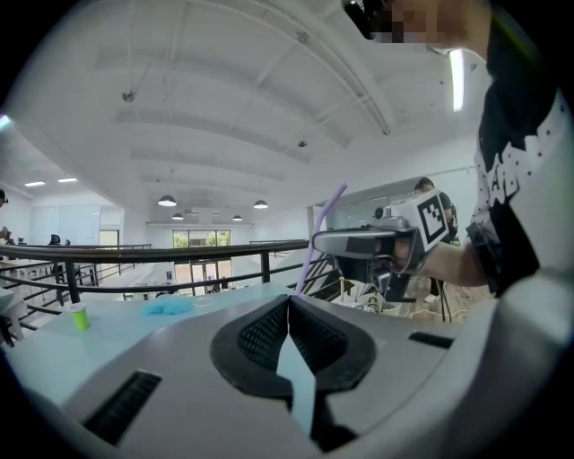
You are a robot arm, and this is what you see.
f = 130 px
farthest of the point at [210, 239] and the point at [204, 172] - the point at [210, 239]
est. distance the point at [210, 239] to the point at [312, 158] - 20 feet
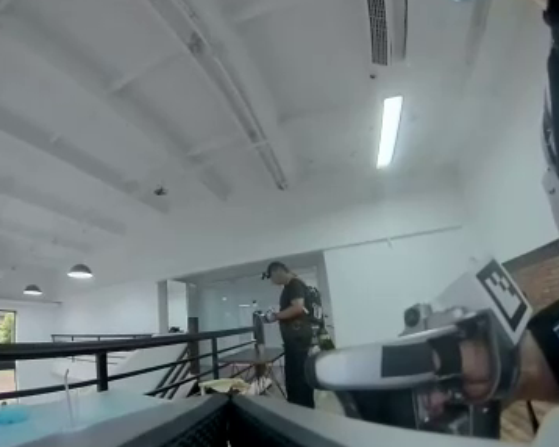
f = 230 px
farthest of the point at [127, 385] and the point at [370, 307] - the point at [370, 307]
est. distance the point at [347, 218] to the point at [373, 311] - 5 feet
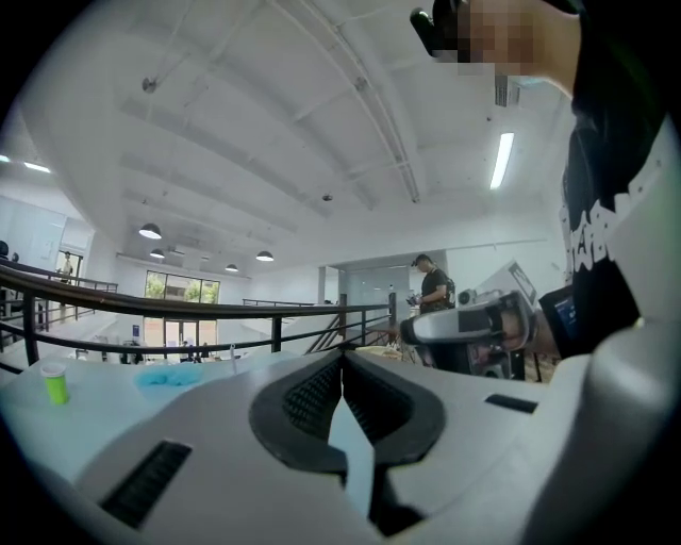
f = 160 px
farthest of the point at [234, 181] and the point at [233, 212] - the point at [233, 212]
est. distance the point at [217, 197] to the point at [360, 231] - 14 feet
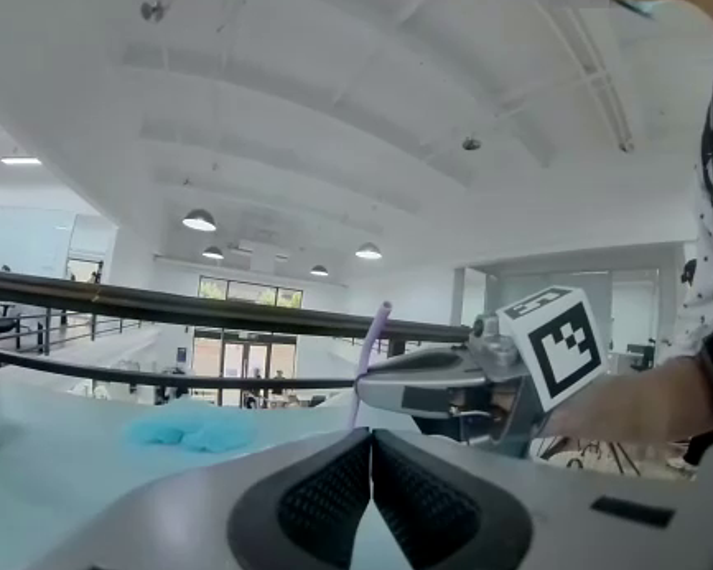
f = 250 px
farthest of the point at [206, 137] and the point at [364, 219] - the point at [364, 219]
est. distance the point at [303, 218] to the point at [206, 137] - 10 feet
